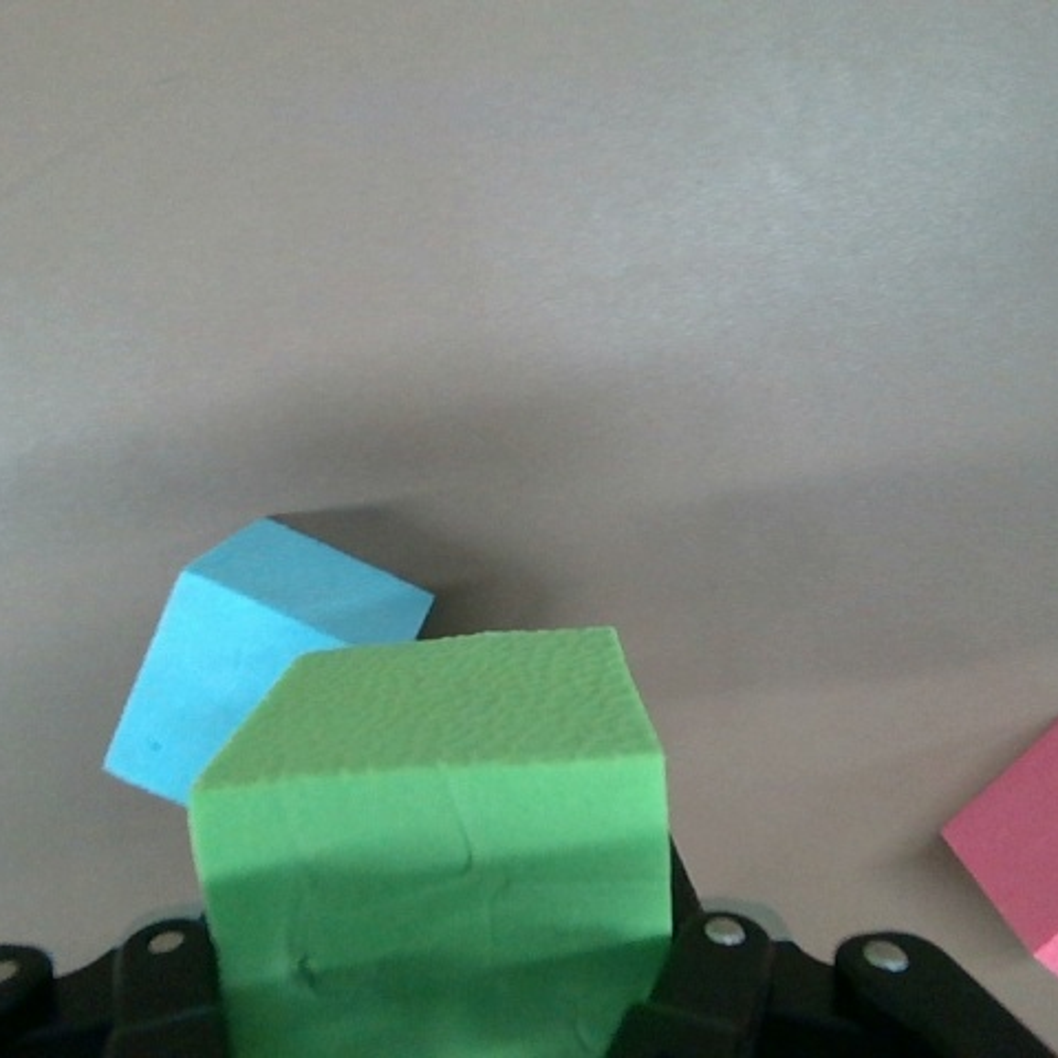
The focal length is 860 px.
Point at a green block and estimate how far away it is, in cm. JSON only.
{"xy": [428, 827], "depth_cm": 10.7}
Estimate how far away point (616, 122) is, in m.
0.231
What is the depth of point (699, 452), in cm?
25.1
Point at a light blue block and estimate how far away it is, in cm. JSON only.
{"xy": [272, 596], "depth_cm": 21.5}
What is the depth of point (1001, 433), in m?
0.245
